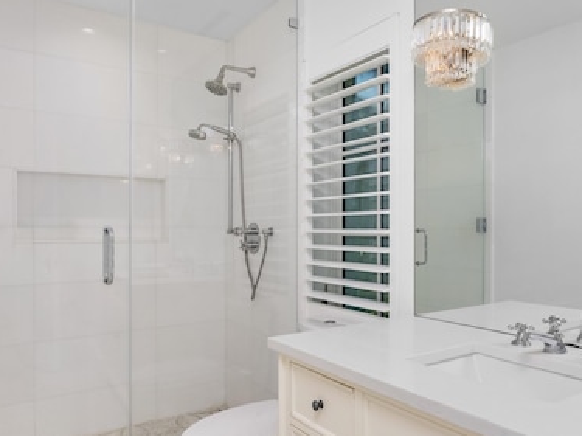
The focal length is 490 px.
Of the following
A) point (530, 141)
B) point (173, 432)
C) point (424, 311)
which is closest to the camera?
point (530, 141)

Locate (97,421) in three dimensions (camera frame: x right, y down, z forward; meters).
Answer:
(-0.91, 0.98, 2.51)

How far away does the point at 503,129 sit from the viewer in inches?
56.7

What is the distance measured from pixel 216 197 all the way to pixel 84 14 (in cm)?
105

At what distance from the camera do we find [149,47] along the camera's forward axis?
2.49 metres

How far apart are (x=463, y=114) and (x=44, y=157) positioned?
1974 mm

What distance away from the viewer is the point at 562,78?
127 centimetres

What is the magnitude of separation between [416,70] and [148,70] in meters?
1.34

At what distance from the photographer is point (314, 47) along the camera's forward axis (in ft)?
8.00

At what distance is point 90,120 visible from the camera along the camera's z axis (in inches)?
102

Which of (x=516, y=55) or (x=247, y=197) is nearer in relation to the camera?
(x=516, y=55)

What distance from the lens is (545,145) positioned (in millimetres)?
1322

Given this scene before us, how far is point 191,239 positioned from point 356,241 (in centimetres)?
87

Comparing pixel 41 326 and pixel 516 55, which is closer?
pixel 516 55

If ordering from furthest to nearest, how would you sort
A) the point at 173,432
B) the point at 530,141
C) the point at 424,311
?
the point at 173,432
the point at 424,311
the point at 530,141

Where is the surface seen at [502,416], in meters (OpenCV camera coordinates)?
(0.36, 0.34, 0.79)

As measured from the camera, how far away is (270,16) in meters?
2.61

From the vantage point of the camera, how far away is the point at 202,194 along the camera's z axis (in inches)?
101

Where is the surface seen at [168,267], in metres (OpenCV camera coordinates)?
(-0.58, 0.25, 2.51)

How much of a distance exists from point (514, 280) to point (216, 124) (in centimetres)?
172

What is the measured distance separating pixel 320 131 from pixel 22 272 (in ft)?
5.08

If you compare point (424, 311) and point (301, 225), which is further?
point (301, 225)

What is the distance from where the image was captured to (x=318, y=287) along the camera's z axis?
7.83ft
